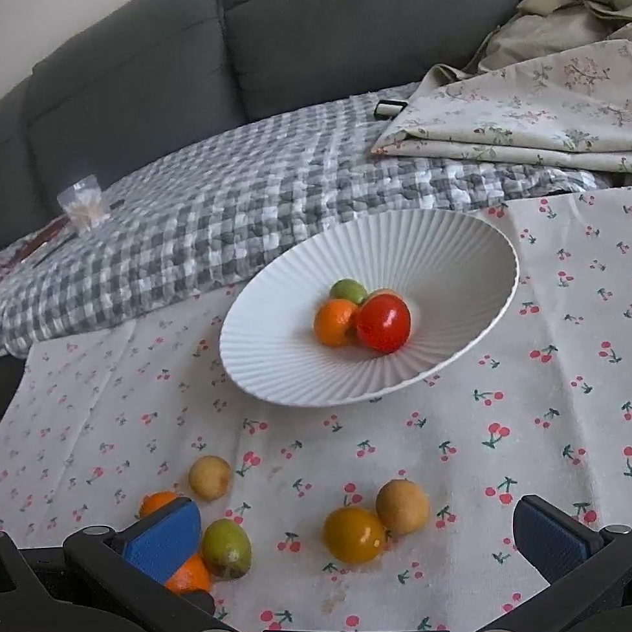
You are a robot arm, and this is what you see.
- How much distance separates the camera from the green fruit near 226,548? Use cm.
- The green fruit near 226,548 sits about 24.3 centimeters away.
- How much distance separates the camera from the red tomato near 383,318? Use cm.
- The red tomato near 383,318 sits about 31.1 centimeters away.
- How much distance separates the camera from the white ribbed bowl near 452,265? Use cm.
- The white ribbed bowl near 452,265 sits about 35.0 centimeters away.
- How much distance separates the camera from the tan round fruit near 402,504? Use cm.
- The tan round fruit near 402,504 sits about 23.0 centimeters away.
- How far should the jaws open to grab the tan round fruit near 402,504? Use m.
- Approximately 0.025 meters.
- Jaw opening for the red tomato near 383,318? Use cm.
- Something like 3.6 centimeters.
